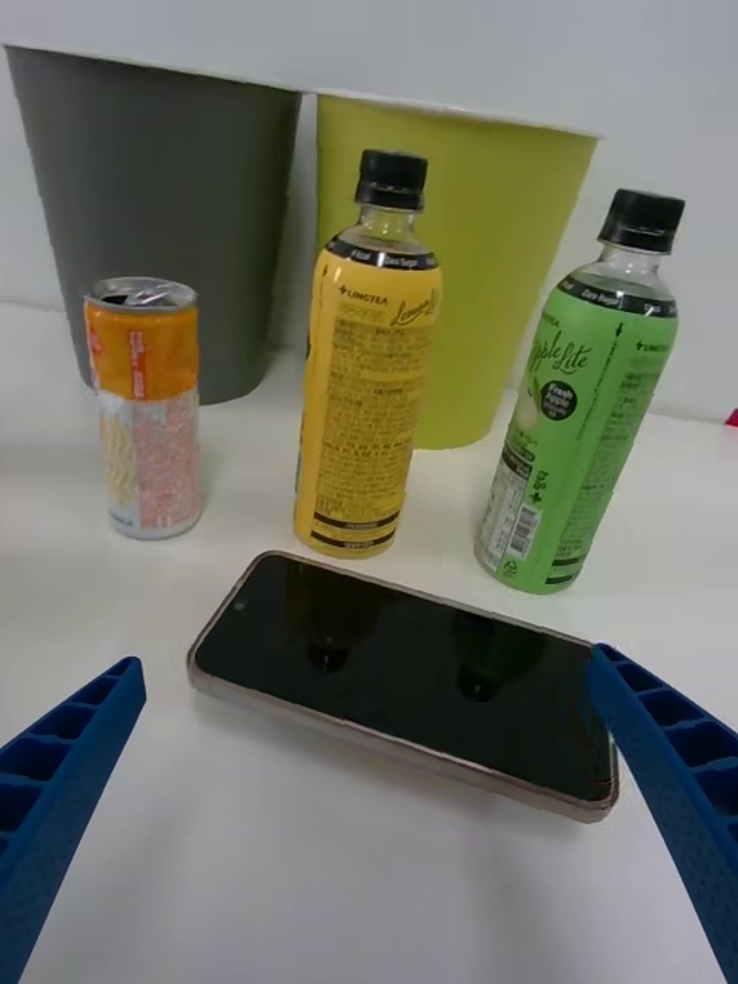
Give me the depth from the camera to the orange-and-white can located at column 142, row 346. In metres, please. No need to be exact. Around 0.28 metres.
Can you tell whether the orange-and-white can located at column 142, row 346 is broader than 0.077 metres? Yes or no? No.
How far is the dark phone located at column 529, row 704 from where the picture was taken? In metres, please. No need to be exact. Around 0.23 metres.
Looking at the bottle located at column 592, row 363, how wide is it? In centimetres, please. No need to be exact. Best guess: 6 centimetres.
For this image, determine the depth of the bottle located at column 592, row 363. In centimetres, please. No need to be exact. Somewhere near 27 centimetres.
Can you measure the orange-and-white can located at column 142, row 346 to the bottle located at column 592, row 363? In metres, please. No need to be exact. Roughly 0.21 metres in a straight line.
